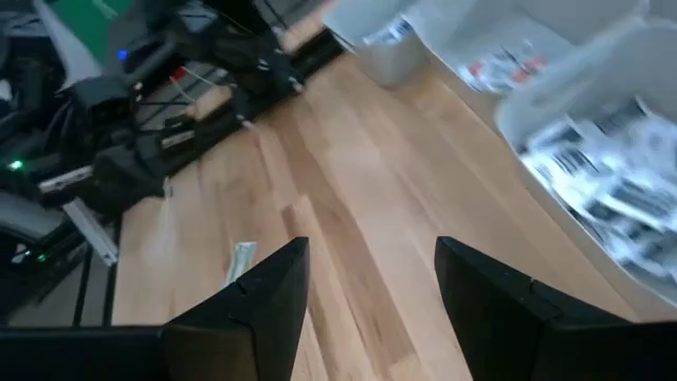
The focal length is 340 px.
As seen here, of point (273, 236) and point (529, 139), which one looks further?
point (273, 236)

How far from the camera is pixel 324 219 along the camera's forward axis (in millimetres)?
417

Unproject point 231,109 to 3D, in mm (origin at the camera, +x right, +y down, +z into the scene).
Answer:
(-201, -143, 607)

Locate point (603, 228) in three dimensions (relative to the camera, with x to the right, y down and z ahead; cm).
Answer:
(19.3, 2.8, 25.3)

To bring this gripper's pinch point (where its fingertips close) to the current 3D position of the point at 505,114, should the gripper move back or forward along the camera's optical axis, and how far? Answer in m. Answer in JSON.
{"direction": "forward", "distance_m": 0.175}

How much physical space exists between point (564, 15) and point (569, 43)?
3.1cm

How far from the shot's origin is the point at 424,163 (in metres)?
0.389

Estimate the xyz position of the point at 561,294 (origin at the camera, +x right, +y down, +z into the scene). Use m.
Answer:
(0.043, 0.021, 0.067)

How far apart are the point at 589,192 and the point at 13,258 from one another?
36.54 inches

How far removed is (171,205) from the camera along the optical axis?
0.583 m

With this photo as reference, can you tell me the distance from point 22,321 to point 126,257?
251.9cm

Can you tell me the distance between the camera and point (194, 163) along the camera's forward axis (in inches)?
24.24

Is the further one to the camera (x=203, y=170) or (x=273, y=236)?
(x=203, y=170)

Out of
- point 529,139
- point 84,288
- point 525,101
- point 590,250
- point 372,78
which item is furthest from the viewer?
point 84,288

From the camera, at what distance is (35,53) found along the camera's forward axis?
14.10 inches

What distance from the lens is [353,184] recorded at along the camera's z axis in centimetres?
42.2

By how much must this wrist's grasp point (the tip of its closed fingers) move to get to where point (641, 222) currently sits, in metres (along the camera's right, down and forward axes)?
(0.201, 0.005, 0.133)

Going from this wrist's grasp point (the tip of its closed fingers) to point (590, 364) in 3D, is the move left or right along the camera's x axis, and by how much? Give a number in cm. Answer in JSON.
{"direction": "right", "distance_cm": 2.4}

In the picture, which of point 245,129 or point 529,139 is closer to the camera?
point 529,139

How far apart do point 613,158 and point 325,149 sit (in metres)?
0.318

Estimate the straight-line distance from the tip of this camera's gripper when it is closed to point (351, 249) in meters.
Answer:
0.273

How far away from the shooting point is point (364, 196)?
0.406 metres

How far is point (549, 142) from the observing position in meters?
0.304

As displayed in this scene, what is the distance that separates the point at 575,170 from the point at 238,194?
0.422 meters

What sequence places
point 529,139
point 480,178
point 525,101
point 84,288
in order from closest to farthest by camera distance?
point 525,101 < point 529,139 < point 480,178 < point 84,288

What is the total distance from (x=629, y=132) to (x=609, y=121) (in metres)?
0.025

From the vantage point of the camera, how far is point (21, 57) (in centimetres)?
35.2
